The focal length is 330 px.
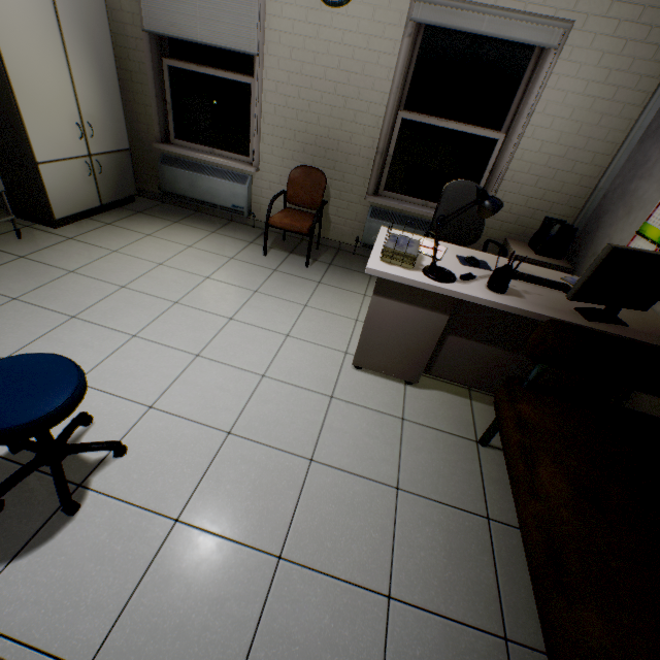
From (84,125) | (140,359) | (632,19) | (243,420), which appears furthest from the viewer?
(84,125)

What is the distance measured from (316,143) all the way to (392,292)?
251cm

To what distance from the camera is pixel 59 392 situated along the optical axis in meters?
1.28

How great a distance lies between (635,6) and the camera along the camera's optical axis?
2611 millimetres

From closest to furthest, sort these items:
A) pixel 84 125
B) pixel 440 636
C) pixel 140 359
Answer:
1. pixel 440 636
2. pixel 140 359
3. pixel 84 125

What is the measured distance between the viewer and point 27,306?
245 cm

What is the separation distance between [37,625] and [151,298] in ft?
7.01

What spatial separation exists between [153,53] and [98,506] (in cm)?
444

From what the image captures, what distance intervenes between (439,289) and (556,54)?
2665 mm

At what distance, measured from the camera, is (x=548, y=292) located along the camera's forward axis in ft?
7.02

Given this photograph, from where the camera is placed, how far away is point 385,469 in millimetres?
1901

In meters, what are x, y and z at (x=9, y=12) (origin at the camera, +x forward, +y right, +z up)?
(2.56, -2.49, 2.46)

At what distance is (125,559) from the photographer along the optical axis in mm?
1368

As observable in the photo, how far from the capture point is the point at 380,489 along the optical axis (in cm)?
180

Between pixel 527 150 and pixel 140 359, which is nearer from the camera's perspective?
pixel 140 359

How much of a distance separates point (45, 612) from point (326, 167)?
4.02m

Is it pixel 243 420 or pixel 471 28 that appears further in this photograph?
pixel 471 28

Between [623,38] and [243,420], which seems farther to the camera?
[623,38]

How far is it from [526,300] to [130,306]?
2868mm

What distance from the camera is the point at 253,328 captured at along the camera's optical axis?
2.71 meters

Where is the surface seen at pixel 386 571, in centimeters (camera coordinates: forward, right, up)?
(150, 25, -110)

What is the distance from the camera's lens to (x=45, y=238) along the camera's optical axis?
3.26 metres

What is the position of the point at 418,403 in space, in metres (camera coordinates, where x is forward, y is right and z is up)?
(2.36, 0.63, -0.53)
